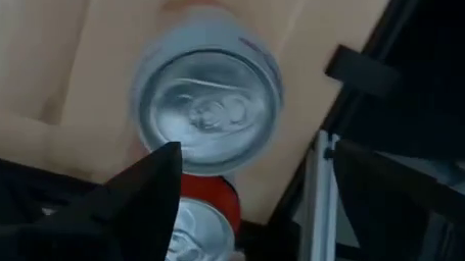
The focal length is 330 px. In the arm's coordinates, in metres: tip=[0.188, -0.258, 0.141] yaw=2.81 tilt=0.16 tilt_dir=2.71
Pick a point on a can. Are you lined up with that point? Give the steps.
Can: at (206, 90)
Where the gripper would land: (241, 128)
Error right in the picture ≈ -0.013 m
Error up in the picture ≈ 0.017 m
Picture right, in the arm's axes = (cos(yaw), sin(yaw)) = (cos(2.81), sin(2.81)) = (-0.946, 0.326)
Picture up, in the arm's axes = (-sin(yaw), cos(yaw)) = (-0.326, -0.946)
Move = error right × picture right + error up × picture up = -0.013 × (-0.946, 0.326) + 0.017 × (-0.326, -0.946) = (0.007, -0.020) m
New position = tip + move = (0.188, -0.258) + (0.007, -0.020) = (0.195, -0.278) m
Distance to move = √(0.007² + (-0.020)²) = 0.021 m
Lined up (within 0.02 m)? 0.021 ≥ 0.02, so no
